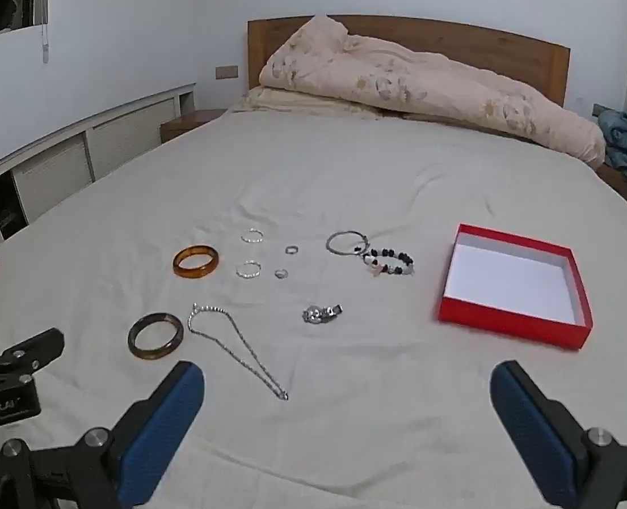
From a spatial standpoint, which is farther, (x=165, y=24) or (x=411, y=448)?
(x=165, y=24)

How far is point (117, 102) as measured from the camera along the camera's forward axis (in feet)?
4.923

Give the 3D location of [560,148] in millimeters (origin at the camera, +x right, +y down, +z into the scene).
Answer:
(1025, -461, 1152)

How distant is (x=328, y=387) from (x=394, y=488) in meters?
0.125

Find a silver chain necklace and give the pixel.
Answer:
(239,351)

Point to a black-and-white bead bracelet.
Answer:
(389,262)

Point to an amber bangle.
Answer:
[196, 262]

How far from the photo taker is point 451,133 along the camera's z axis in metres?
1.240

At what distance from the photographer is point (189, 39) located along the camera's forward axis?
187.1 cm

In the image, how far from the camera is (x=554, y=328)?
33.5cm

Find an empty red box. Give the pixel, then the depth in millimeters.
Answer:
(517, 286), 448 millimeters

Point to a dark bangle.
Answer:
(155, 335)

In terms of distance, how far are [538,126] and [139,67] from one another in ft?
6.594

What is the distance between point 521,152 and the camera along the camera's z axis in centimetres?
107.8

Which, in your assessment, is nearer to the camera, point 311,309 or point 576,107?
point 311,309

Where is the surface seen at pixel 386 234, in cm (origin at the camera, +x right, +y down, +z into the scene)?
(12.3, -3.4, 58.6)

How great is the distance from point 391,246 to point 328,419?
0.322 m

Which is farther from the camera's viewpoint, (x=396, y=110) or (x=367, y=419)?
(x=396, y=110)

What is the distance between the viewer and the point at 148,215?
0.683 m

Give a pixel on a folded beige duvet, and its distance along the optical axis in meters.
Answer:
(426, 85), 1.304 meters

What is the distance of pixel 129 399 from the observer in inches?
12.43

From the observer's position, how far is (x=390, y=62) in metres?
1.463

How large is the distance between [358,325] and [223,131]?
1126mm
